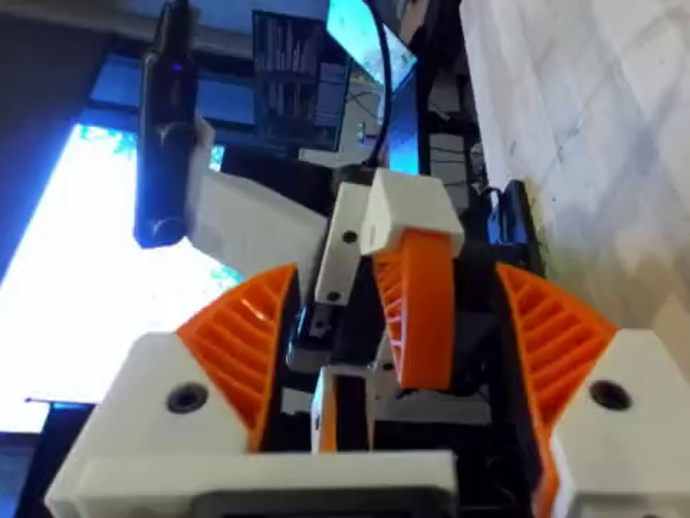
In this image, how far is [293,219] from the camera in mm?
308

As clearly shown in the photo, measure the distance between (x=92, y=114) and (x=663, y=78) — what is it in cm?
352.5

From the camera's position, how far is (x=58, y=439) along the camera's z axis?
1914 millimetres

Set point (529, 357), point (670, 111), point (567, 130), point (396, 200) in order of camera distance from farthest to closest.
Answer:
point (567, 130) → point (670, 111) → point (396, 200) → point (529, 357)

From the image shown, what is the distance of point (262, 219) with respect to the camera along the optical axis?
0.314 metres

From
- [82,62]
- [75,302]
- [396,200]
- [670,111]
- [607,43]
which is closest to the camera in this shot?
[396,200]

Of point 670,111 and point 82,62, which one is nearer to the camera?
point 670,111

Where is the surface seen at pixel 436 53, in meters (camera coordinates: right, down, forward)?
(0.229, -0.514, 1.295)

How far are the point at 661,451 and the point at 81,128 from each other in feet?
11.907

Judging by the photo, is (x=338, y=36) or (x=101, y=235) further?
(x=101, y=235)

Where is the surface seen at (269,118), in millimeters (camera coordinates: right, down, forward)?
(-309, -580, 2190)

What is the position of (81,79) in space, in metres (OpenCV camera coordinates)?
(-1.607, -1.098, 3.325)

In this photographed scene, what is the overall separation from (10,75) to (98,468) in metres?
3.775

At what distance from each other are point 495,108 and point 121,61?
11.459 feet

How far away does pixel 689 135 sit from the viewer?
285mm

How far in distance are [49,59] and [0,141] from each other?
2.160 feet

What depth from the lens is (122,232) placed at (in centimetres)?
306.3

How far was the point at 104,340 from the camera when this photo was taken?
2787 mm

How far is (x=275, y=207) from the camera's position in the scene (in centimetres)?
31.4

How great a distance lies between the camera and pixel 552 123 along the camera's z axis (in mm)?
457

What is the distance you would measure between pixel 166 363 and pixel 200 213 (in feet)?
0.704

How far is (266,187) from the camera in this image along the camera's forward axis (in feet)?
1.110

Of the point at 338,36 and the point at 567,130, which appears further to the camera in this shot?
the point at 338,36
